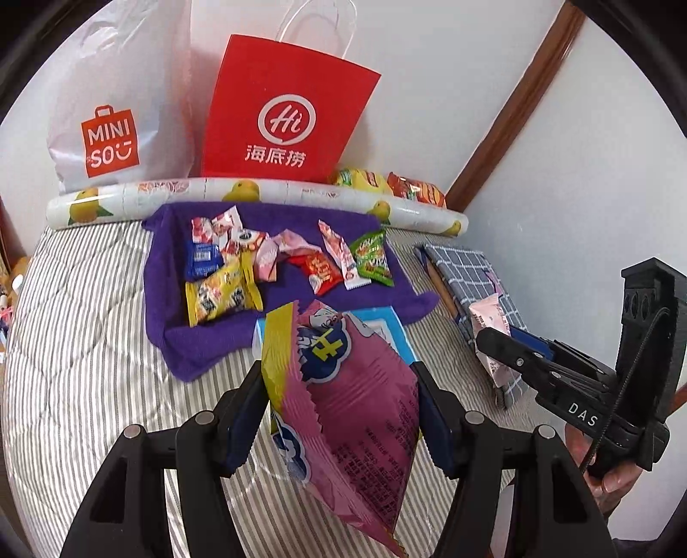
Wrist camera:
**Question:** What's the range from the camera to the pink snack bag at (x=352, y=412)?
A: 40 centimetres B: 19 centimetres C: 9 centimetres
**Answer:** C: 9 centimetres

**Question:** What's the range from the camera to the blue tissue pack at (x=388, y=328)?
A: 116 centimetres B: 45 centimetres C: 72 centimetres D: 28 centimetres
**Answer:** D: 28 centimetres

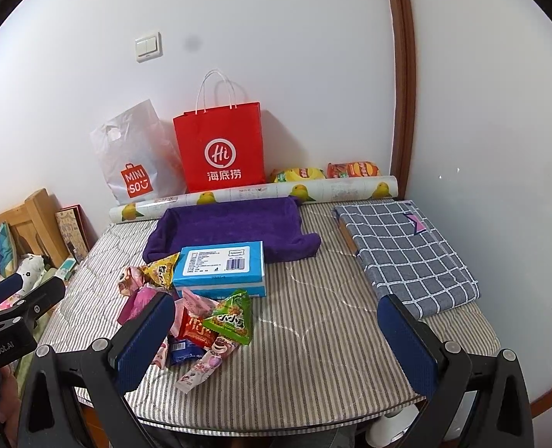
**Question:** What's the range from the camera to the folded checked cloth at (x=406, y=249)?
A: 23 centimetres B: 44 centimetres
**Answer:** B: 44 centimetres

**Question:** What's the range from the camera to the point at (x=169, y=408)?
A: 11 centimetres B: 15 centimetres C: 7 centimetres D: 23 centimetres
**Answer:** D: 23 centimetres

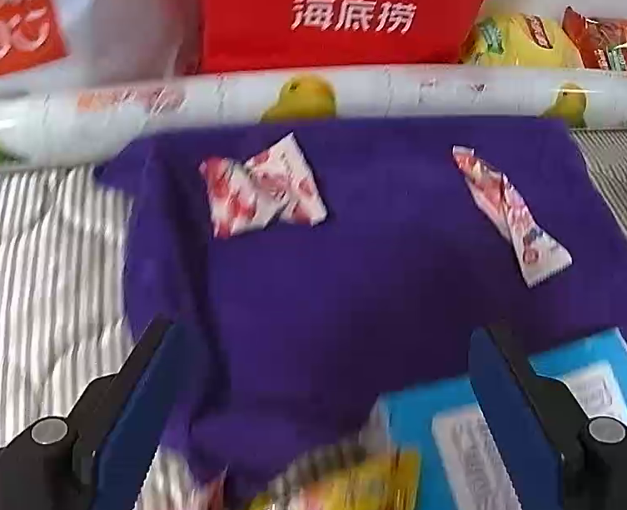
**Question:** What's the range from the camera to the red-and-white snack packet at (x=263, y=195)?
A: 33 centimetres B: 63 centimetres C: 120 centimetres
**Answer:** A: 33 centimetres

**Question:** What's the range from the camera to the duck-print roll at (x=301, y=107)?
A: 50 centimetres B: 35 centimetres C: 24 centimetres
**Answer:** B: 35 centimetres

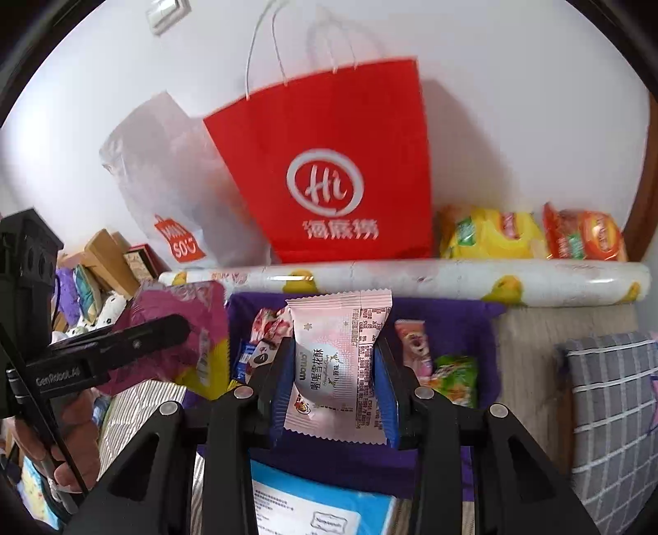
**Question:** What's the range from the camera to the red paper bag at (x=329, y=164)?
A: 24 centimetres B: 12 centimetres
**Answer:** A: 24 centimetres

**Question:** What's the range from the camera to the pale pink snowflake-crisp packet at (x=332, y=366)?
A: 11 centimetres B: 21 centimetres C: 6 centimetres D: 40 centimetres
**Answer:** A: 11 centimetres

